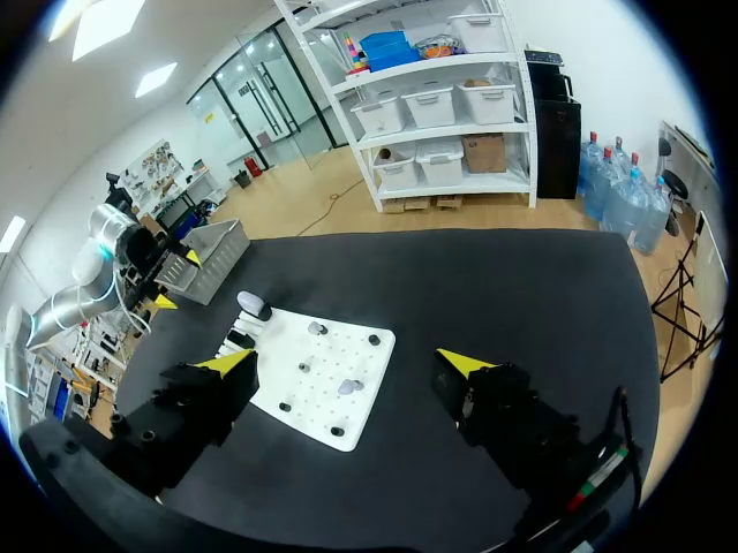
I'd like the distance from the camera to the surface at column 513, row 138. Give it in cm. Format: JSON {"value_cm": 134.6}
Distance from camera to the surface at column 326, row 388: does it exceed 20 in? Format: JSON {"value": false}
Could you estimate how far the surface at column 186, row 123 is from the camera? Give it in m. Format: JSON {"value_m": 3.214}
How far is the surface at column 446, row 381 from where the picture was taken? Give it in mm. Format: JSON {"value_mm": 86}
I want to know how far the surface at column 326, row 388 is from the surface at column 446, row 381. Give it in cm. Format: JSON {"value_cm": 22.2}
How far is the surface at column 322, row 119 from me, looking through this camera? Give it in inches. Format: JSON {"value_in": 123.4}
